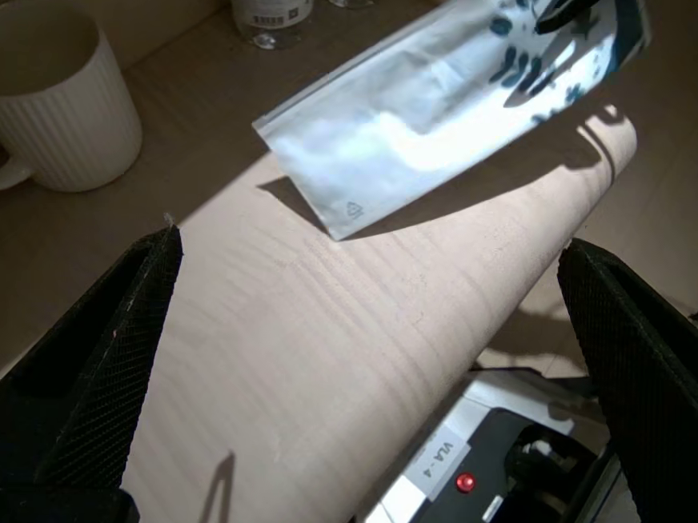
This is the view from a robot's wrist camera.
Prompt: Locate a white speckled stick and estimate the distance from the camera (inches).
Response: No white speckled stick in this image

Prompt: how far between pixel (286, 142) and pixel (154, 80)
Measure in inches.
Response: 7.0 in

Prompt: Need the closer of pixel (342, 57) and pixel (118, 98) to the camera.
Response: Pixel (118, 98)

